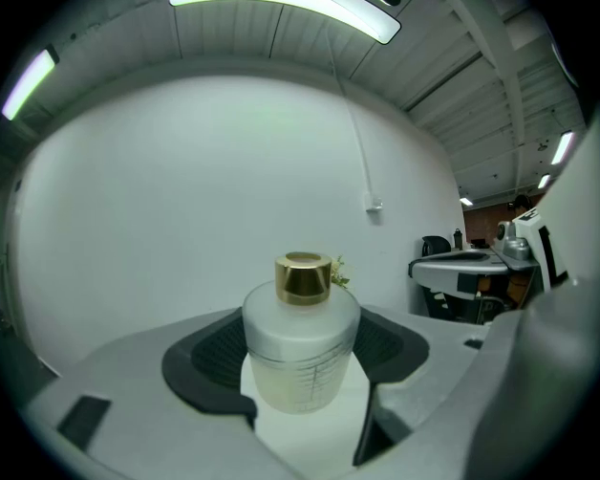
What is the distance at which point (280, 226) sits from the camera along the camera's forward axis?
0.556 metres

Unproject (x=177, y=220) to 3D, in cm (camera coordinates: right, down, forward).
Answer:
(-46.1, -7.3, 44.5)

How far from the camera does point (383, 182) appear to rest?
0.763 metres

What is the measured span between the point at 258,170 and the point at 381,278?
2.580 feet

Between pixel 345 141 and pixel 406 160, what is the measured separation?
614mm

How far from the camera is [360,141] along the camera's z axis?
75.0 cm

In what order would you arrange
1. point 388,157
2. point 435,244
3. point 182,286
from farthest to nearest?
point 388,157
point 435,244
point 182,286

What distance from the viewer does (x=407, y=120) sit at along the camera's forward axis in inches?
41.86

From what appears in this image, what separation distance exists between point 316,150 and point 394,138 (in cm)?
80.7

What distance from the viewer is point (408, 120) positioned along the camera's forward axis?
107.3 cm

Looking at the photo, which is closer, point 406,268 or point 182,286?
point 182,286

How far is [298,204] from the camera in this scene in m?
0.587

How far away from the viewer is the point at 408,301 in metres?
0.746

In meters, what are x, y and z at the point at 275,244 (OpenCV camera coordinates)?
(-0.093, 0.016, 0.545)

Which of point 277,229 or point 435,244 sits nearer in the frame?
point 277,229

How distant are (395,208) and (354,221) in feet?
1.128

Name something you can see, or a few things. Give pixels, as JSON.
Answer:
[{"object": "container", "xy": [301, 355]}]

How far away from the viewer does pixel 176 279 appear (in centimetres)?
42.6
